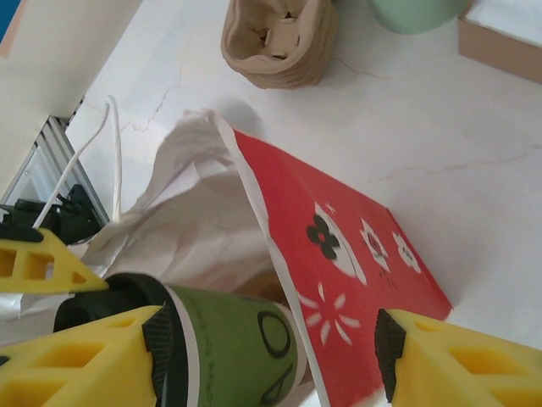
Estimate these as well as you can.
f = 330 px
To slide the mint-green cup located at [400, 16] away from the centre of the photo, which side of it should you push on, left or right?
left
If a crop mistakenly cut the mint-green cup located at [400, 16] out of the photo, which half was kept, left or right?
left
